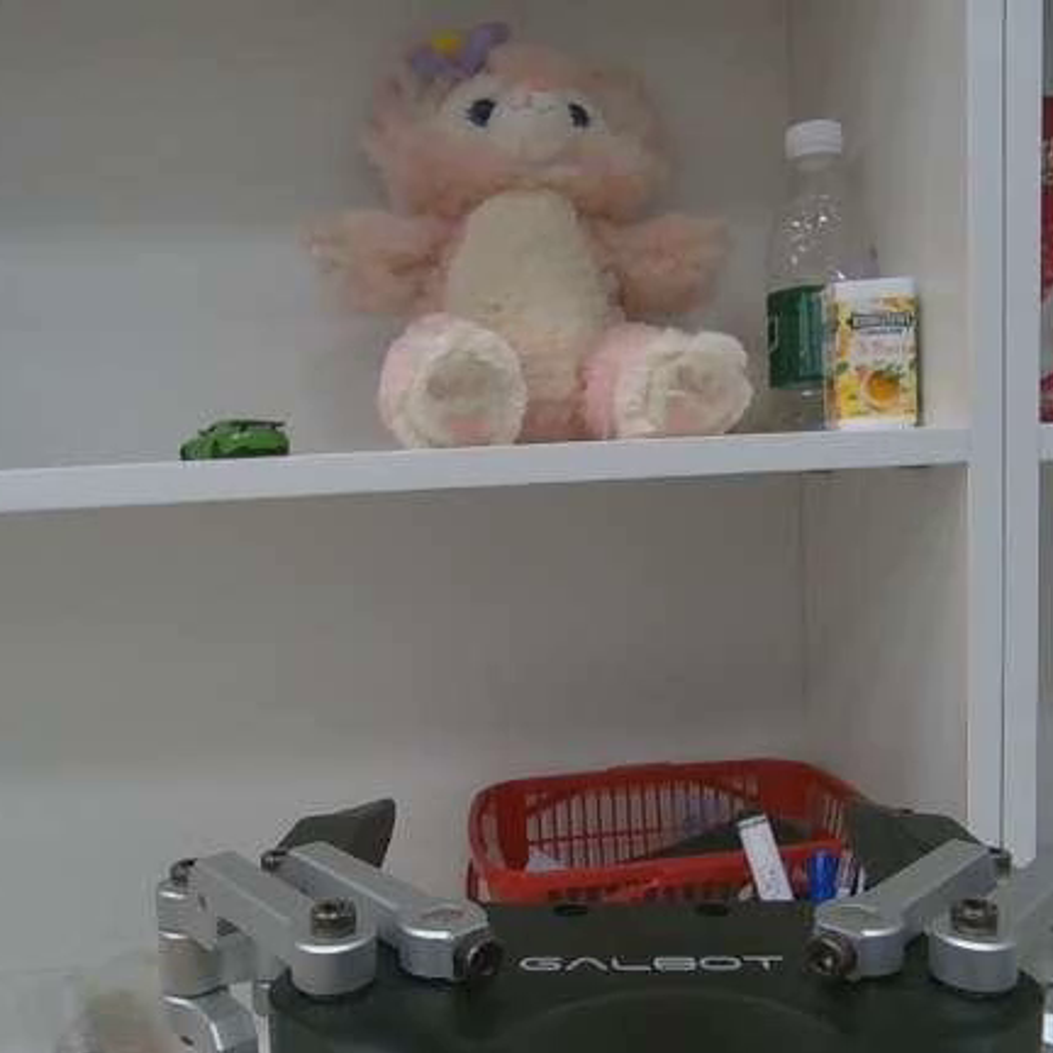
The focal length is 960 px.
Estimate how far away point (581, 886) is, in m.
0.530
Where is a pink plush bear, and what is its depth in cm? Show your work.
Position in the image: (515, 157)
Opposite edges: (333, 275), (679, 216)
Apparent span = sqrt((679 - 333)^2 + (275 - 216)^2) = 351 px
Actual span: about 21.1 cm
Depth = focal length * actual span / apparent span = 960 * 21.1 / 351 = 57.7 cm
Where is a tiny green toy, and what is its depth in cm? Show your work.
Position in the image: (235, 437)
Opposite edges: (191, 439), (288, 439)
Apparent span = 288 - 191 = 97 px
Actual span: about 5.5 cm
Depth = focal length * actual span / apparent span = 960 * 5.5 / 97 = 54.4 cm
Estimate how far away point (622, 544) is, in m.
0.703
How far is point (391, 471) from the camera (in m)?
0.441
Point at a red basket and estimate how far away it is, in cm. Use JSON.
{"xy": [593, 822], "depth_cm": 71.2}
